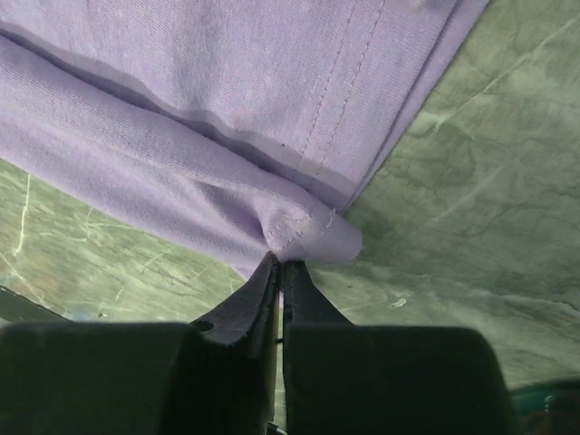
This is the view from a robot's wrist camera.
How far does the hand have to reach forward to get level with the lavender cloth at <220, 124>?
approximately 0.013 m
Relative to where the hand is now, is the lavender cloth at <220, 124> left or right?
left
